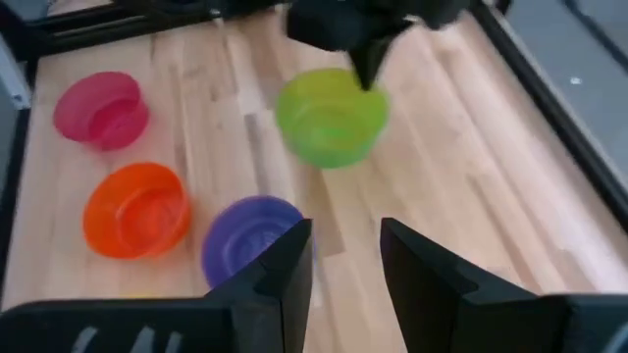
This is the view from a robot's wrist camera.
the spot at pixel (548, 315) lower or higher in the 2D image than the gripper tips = lower
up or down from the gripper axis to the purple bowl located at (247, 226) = down
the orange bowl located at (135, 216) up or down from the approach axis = down
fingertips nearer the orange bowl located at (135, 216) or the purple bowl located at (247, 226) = purple bowl
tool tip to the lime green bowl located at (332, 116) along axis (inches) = 10.7
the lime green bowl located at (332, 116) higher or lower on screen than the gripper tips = higher
